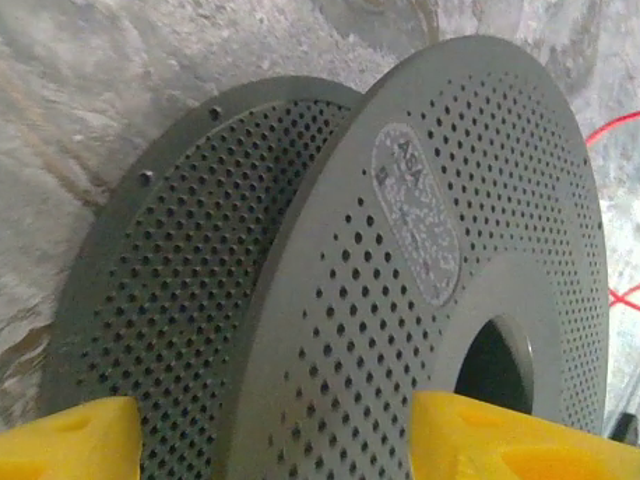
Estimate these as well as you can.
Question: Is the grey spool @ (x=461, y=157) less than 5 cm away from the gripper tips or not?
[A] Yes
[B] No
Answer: B

